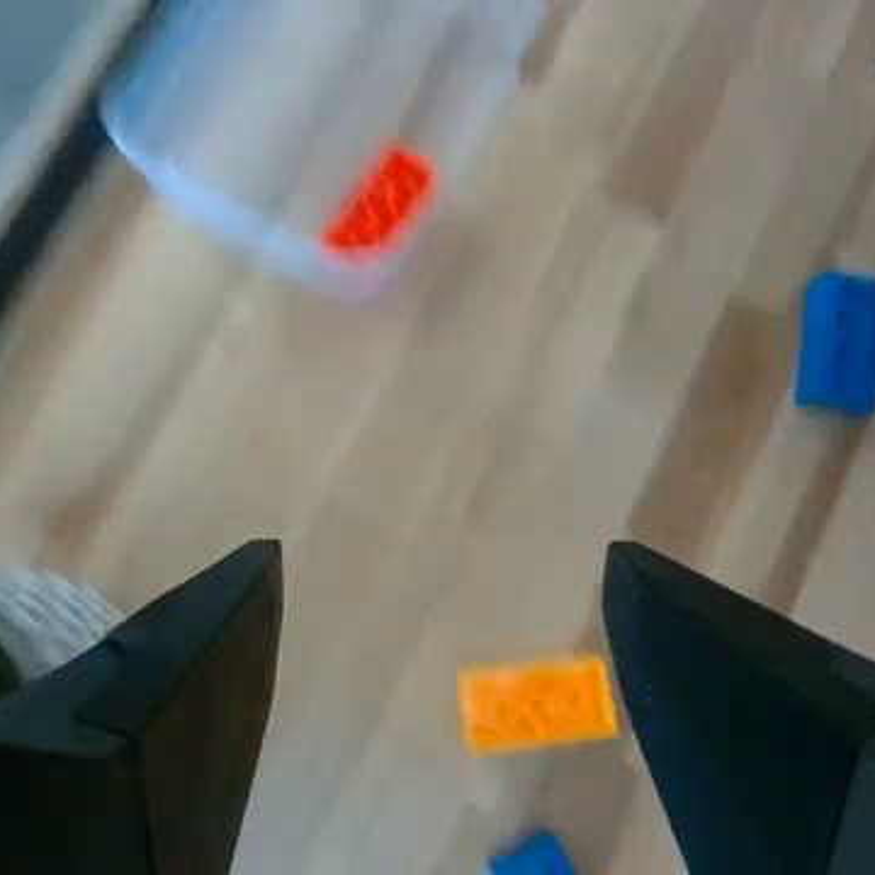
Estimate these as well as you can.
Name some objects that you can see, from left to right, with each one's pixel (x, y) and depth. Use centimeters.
1. clear plastic container: [263, 122]; 40.2 cm
2. orange block: [397, 188]; 37.3 cm
3. orange block: [516, 708]; 33.6 cm

